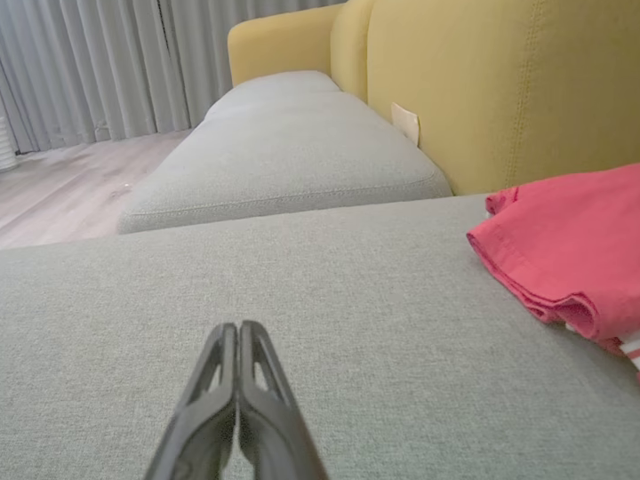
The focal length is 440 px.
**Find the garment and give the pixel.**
(632,249)

